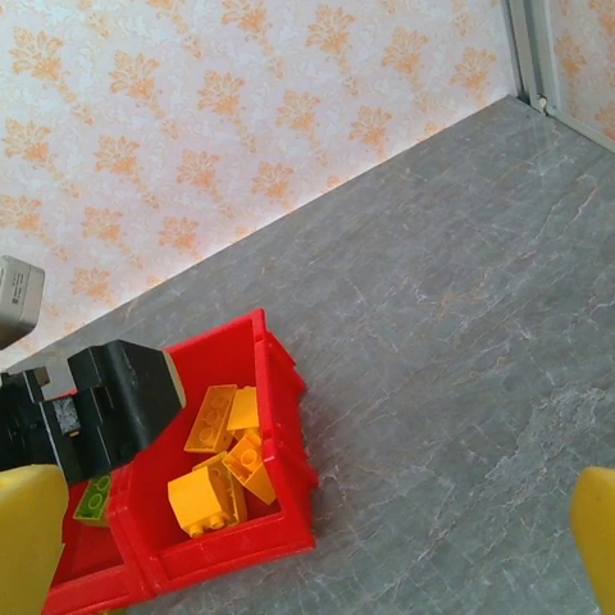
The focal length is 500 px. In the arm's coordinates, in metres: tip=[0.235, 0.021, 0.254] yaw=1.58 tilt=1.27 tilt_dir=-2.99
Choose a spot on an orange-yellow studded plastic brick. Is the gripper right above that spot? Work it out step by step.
Orange-yellow studded plastic brick: pixel (209, 436)
Spot straight below the gripper: below the image
Gap right in the image ≈ -0.209 m
Gap up in the image ≈ 0.180 m
Image right, in the arm's axes = (cos(yaw), sin(yaw)) = (cos(1.58), sin(1.58)) = (-0.009, 1.000)
Image up, in the arm's axes = (-sin(yaw), cos(yaw)) = (-1.000, -0.009)
Move = gap right × image right + gap up × image up = -0.209 × (-0.009, 1.000) + 0.180 × (-1.000, -0.009) = (-0.178, -0.211) m
Goal = tip + move = (0.235, 0.021) + (-0.178, -0.211) = (0.057, -0.190) m
Length of the move = √((-0.178)² + (-0.211)²) = 0.276 m
Lined up (within 0.02 m)? 0.276 ≥ 0.02, so no
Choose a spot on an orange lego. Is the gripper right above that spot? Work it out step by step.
Orange lego: pixel (244, 417)
Spot straight below the gripper: below the image
Gap right in the image ≈ -0.167 m
Gap up in the image ≈ 0.180 m
Image right, in the arm's axes = (cos(yaw), sin(yaw)) = (cos(1.58), sin(1.58)) = (-0.009, 1.000)
Image up, in the arm's axes = (-sin(yaw), cos(yaw)) = (-1.000, -0.009)
Move = gap right × image right + gap up × image up = -0.167 × (-0.009, 1.000) + 0.180 × (-1.000, -0.009) = (-0.178, -0.169) m
Goal = tip + move = (0.235, 0.021) + (-0.178, -0.169) = (0.057, -0.148) m
Length of the move = √((-0.178)² + (-0.169)²) = 0.245 m
Lined up (within 0.02 m)? 0.245 ≥ 0.02, so no
